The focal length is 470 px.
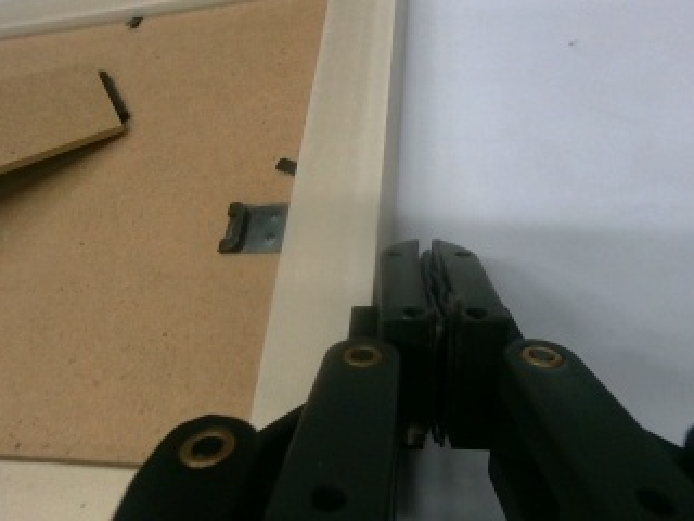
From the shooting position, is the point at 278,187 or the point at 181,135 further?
the point at 181,135

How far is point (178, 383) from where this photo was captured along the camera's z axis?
134mm

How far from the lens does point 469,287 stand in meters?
0.08

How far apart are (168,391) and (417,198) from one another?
0.09 metres

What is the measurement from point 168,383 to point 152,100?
0.13 meters

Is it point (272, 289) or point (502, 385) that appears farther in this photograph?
point (272, 289)

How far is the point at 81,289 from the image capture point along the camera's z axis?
17.0cm

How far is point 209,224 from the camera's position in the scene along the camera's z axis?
166 mm

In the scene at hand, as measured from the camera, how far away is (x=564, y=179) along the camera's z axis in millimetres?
133

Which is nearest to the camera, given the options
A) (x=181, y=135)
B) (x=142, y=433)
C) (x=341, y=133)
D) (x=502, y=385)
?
(x=502, y=385)

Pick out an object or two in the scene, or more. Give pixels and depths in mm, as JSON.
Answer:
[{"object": "small metal clip", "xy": [254, 229], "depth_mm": 157}]

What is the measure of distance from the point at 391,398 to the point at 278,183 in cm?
11.8

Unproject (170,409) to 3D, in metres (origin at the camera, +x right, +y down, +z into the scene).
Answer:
(-0.047, 0.040, 0.130)

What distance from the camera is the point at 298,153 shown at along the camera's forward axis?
0.17 m

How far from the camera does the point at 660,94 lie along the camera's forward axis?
135 millimetres

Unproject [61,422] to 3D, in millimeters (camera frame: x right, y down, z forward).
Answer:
(-84, 48, 144)

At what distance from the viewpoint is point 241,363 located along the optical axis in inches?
4.95

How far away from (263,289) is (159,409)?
0.140 ft
